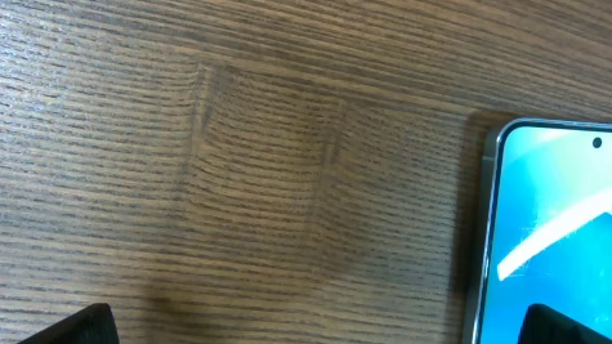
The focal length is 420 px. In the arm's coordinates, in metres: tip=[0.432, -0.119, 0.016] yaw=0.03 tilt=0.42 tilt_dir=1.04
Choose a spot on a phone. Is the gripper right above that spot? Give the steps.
Phone: at (581, 178)
Where the gripper would land: (297, 285)
Gap right in the image ~ 0.090 m
Gap up in the image ~ 0.030 m
Image right, in the arm's axes = (cos(yaw), sin(yaw)) = (cos(0.03), sin(0.03)) = (1.000, 0.030)
Image up, in the arm's axes = (-sin(yaw), cos(yaw)) = (-0.030, 1.000)
Move = gap right * image right + gap up * image up = 0.090 * (1.000, 0.030) + 0.030 * (-0.030, 1.000) = (0.089, 0.033) m
New position = tip + move = (0.432, -0.119) + (0.089, 0.033) = (0.521, -0.086) m
Length of the move = sqrt(0.089**2 + 0.033**2) = 0.095 m
Lined up (within 0.02 m)? 0.095 >= 0.02, so no
